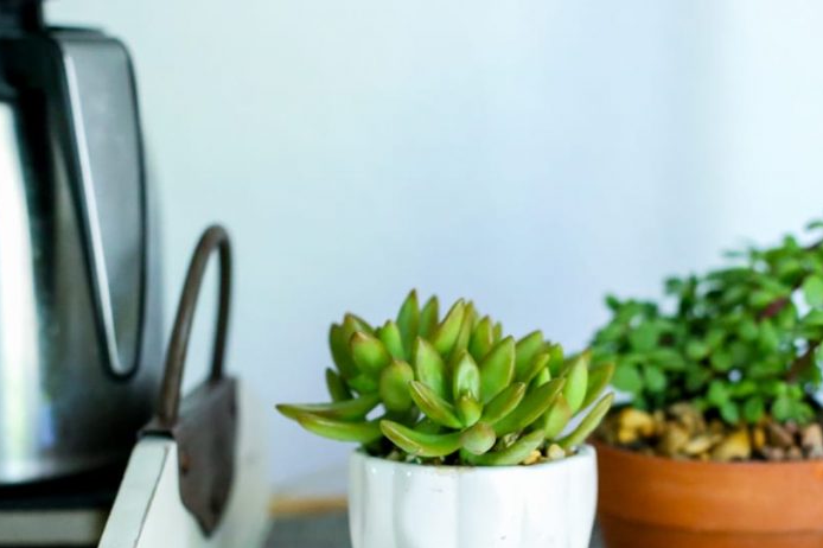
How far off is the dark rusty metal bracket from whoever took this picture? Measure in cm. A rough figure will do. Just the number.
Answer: 87
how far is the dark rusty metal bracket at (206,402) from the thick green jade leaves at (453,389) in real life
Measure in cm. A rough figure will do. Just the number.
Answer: 16
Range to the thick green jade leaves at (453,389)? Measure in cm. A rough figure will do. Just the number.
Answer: 75
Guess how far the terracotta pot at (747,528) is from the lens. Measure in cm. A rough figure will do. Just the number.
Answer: 84
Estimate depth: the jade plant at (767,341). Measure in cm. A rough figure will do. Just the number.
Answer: 84
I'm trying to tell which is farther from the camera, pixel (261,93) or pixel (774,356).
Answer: pixel (261,93)
